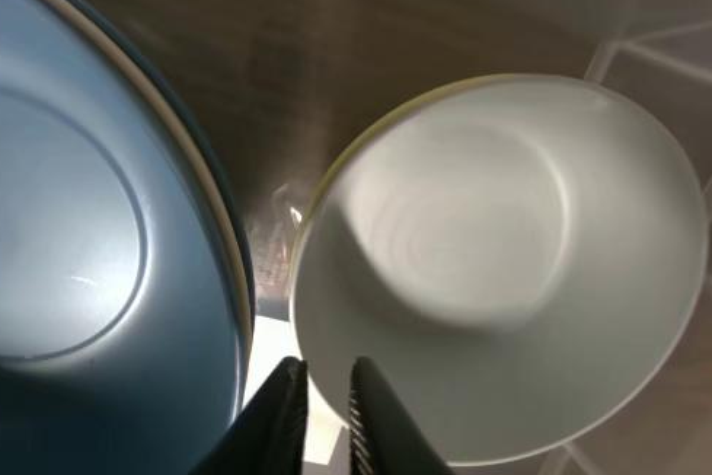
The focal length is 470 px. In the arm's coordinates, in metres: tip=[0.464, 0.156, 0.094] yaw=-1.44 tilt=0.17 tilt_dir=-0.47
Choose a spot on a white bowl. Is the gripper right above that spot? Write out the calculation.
White bowl: at (500, 261)
Where the gripper would land: (301, 238)
Gap right in the image: about 0.075 m
Gap up in the image: about -0.006 m
Image right, in the arm's axes = (cos(yaw), sin(yaw)) = (cos(-1.44), sin(-1.44)) = (0.130, -0.991)
Image up, in the arm's axes = (-sin(yaw), cos(yaw)) = (0.991, 0.130)
Move = gap right * image right + gap up * image up = 0.075 * (0.130, -0.991) + (-0.006) * (0.991, 0.130) = (0.004, -0.075) m
Target = tip + move = (0.464, 0.156) + (0.004, -0.075) = (0.468, 0.081) m
Distance to move = sqrt(0.004^2 + (-0.075)^2) = 0.075 m
Lined up (within 0.02 m)? 0.075 >= 0.02, so no
